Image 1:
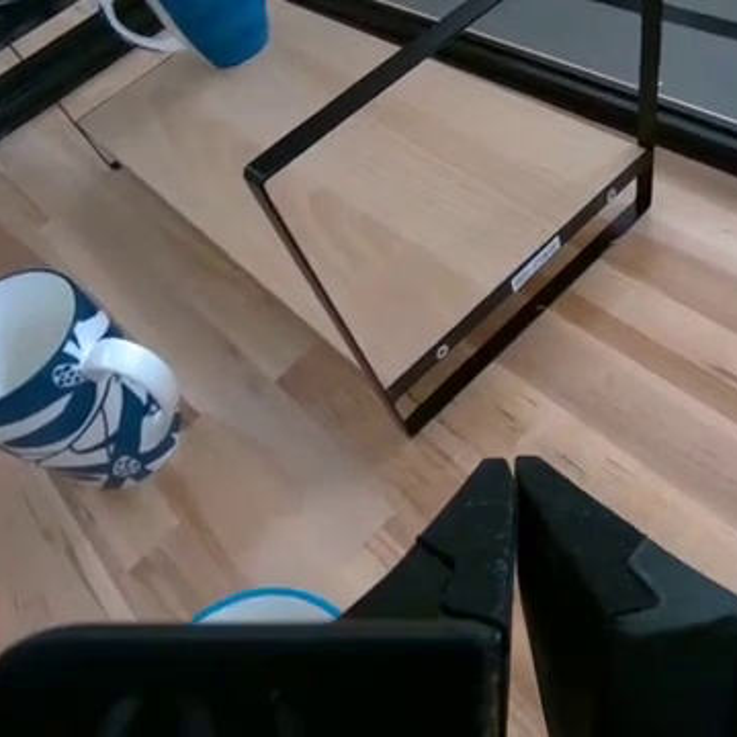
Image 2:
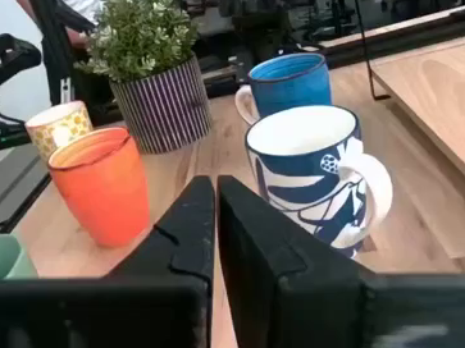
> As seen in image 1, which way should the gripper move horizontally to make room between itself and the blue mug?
right
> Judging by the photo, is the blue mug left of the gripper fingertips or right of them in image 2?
right
